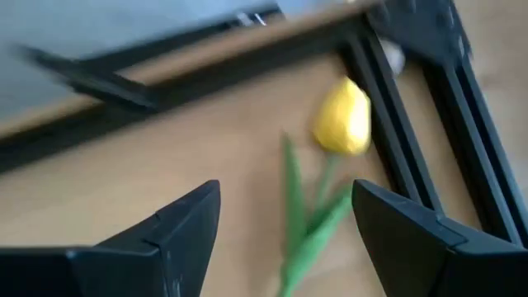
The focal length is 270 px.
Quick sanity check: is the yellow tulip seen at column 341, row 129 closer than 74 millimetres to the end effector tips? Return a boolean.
false
